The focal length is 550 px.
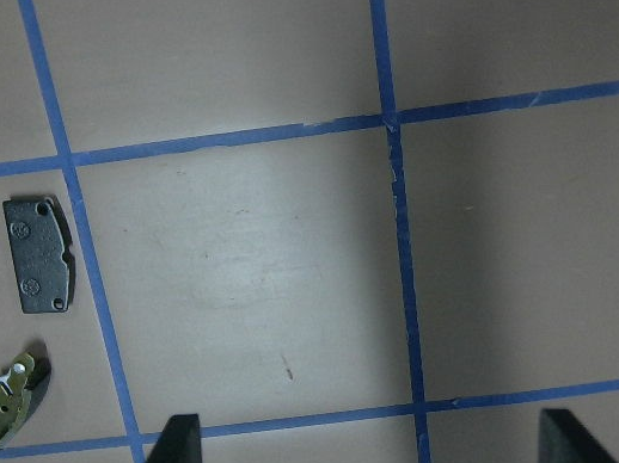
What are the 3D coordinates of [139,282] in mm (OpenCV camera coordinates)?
(-133, 40, 437)

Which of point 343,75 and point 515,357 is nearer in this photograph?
point 343,75

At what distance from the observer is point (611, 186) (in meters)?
0.41

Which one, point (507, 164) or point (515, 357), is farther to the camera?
point (515, 357)

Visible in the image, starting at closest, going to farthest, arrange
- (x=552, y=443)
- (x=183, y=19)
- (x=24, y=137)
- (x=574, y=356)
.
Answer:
(x=552, y=443) → (x=183, y=19) → (x=24, y=137) → (x=574, y=356)

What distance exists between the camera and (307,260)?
0.43m

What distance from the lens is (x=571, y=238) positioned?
418 mm

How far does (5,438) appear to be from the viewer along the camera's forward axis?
446mm

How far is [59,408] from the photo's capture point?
46.9 centimetres

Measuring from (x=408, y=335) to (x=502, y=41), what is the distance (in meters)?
0.23

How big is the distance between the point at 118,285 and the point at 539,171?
0.33 meters

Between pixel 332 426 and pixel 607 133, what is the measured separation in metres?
0.32

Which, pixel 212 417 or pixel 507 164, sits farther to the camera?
pixel 212 417

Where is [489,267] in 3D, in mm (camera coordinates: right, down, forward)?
(139, 28, 426)

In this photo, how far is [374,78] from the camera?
1.281 ft

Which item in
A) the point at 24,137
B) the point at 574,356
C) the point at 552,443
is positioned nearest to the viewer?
the point at 552,443

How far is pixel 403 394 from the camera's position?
0.46 metres

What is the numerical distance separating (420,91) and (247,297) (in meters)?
0.20

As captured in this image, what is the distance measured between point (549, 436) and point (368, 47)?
1.007ft

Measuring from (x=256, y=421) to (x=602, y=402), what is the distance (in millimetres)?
288

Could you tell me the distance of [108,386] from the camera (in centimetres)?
46.2

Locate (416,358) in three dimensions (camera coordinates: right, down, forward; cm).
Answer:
(8.7, 10.3, 44.8)

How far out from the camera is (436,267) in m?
0.43
